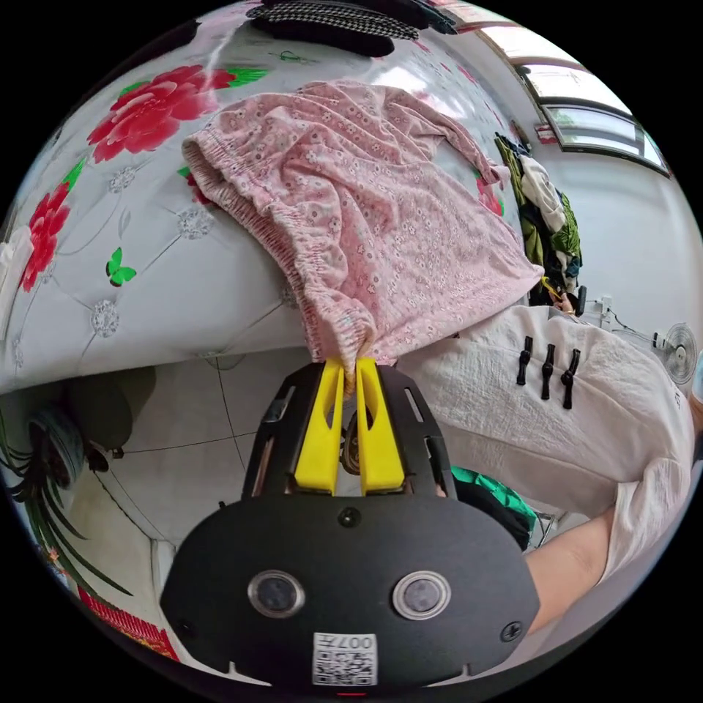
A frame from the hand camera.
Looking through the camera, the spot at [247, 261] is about 18.0 centimetres away.
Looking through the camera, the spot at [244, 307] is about 19.0 centimetres away.
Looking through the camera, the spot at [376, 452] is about 7.0 centimetres away.
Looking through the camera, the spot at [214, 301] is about 17.2 centimetres away.
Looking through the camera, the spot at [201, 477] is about 91.6 centimetres away.
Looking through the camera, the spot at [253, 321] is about 20.2 centimetres away.
